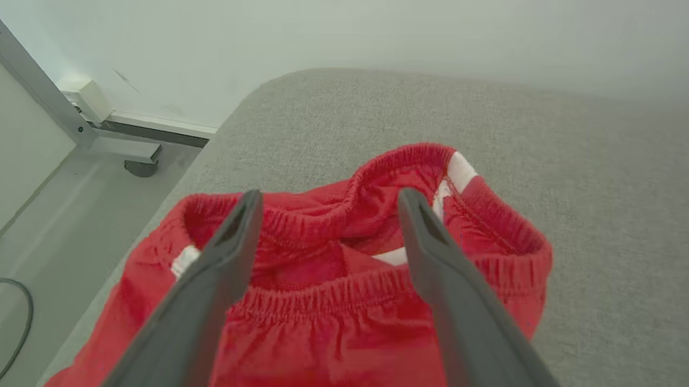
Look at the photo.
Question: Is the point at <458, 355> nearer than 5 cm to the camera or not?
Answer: no

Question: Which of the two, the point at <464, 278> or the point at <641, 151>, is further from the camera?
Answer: the point at <641, 151>

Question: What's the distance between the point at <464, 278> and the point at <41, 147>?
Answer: 84.4 cm

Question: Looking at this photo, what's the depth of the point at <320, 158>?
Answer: 25.6 cm

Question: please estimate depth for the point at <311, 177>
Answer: 24.2 cm

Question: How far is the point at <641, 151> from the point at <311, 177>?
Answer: 23.5 cm

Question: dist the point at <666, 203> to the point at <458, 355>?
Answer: 22.4 cm

